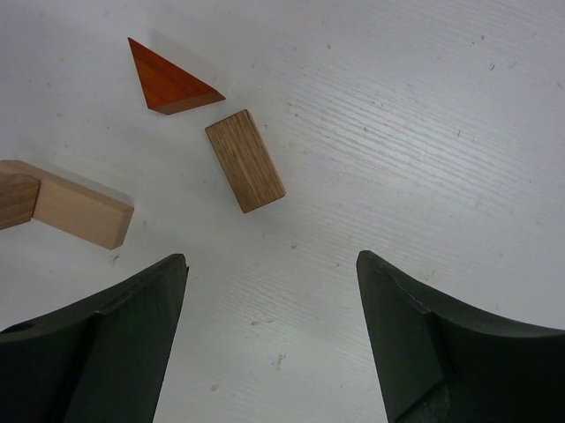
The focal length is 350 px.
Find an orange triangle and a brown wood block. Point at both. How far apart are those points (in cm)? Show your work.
Orange triangle: at (171, 90), depth ≈ 20.0 cm
Brown wood block: at (18, 189), depth ≈ 21.5 cm
Offset in the image plane ≈ 11.5 cm
Depth offset = 21.5 - 20.0 = 1.5 cm
Straight-line distance = √(offset in the image plane² + depth offset²) = √(11.5² + 1.5²) = 11.6 cm
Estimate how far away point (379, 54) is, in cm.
21.7
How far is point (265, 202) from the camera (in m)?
0.220
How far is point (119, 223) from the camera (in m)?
0.229
